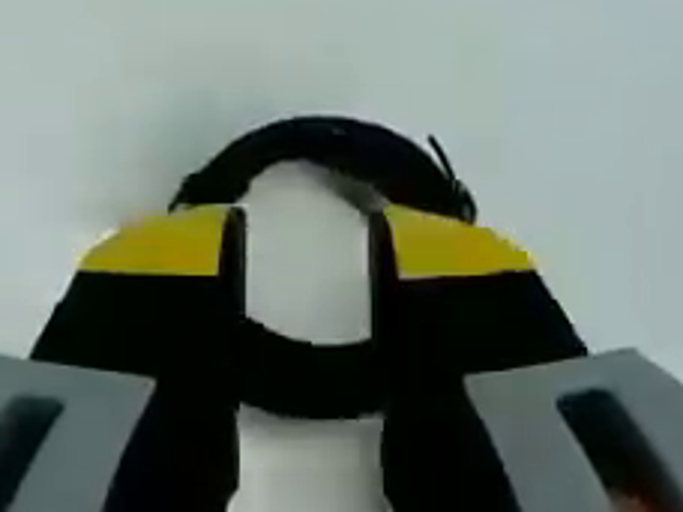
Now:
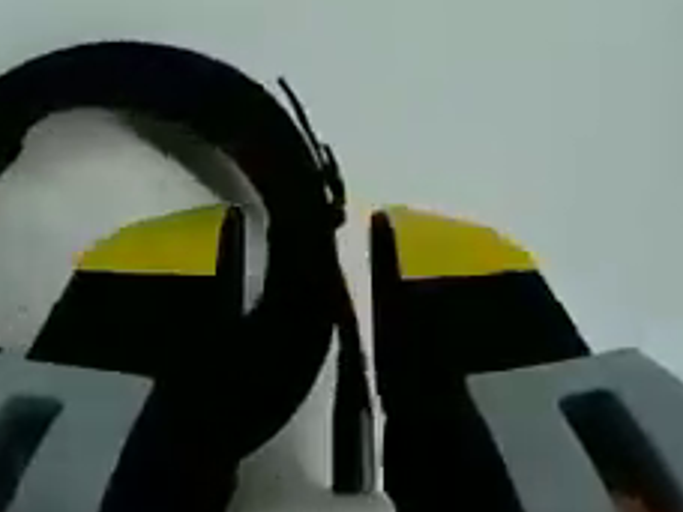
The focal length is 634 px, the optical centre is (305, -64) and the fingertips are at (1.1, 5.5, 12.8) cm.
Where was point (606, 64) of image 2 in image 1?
[638, 152]
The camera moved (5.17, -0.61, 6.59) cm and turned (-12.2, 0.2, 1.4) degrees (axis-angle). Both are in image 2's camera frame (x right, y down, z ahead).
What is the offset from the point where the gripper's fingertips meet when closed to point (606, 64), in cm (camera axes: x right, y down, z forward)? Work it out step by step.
In image 1: (638, 152)
Lens distortion: too large to triangulate
Depth by eye ≈ 22.7 cm
Right of the camera ≈ 11.9 cm
Down from the camera ≈ 5.1 cm
Offset = (right, down, depth) - fingertips = (11.9, 5.1, 22.7) - (1.1, 5.5, 12.8) = (10.8, -0.4, 9.9) cm
Between the fingers? no
